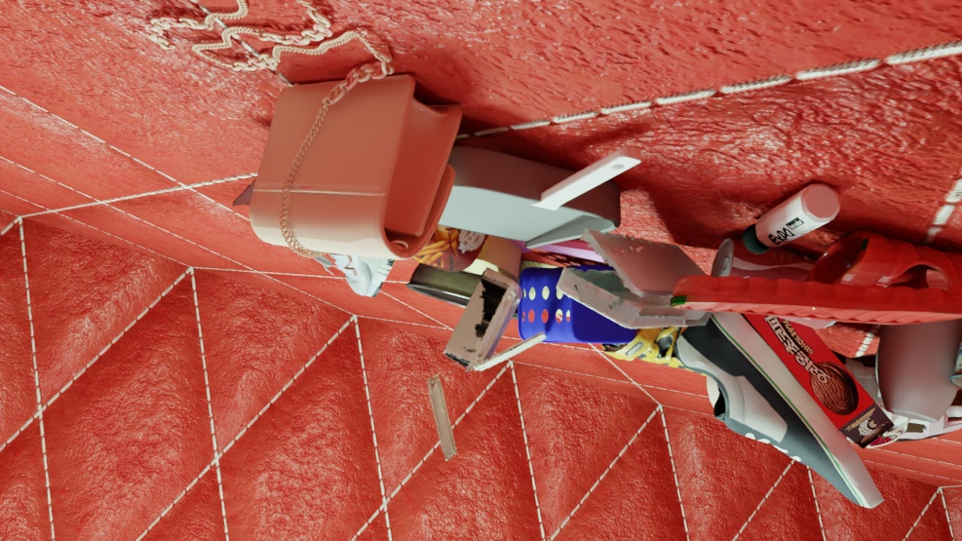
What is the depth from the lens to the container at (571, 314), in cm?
97.2
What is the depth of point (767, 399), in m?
0.766
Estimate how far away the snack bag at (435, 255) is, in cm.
82.0
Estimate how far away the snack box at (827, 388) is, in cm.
78.5
